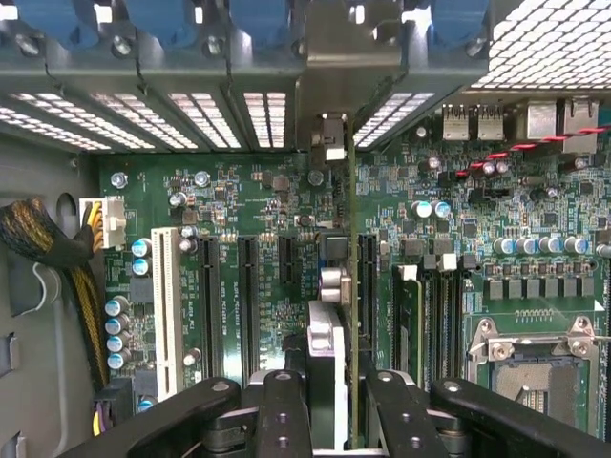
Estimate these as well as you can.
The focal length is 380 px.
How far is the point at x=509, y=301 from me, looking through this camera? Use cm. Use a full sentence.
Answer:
The point at x=509, y=301 appears at a camera distance of 20.6 centimetres.
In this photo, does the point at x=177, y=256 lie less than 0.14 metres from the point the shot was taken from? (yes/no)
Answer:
No
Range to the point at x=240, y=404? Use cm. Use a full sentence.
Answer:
The distance from the camera to the point at x=240, y=404 is 10.1 centimetres.
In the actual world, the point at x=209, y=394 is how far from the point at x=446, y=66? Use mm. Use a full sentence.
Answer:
A string stretched from the point at x=209, y=394 to the point at x=446, y=66 would measure 101 millimetres.
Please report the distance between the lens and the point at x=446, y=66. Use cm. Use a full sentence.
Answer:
The z-distance from the camera to the point at x=446, y=66 is 8.9 centimetres.
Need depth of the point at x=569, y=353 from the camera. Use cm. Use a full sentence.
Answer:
The z-distance from the camera to the point at x=569, y=353 is 20.8 centimetres.
